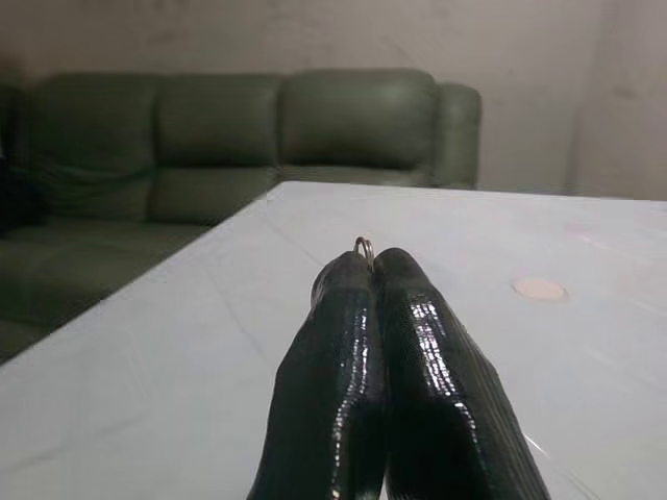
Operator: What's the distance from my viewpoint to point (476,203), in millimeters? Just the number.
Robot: 822
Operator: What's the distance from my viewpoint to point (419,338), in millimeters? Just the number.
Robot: 64
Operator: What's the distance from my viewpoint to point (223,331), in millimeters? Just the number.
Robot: 322
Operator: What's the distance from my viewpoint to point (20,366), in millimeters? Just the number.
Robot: 279
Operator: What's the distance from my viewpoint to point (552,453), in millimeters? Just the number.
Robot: 220
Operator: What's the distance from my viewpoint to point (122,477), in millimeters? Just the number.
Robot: 203
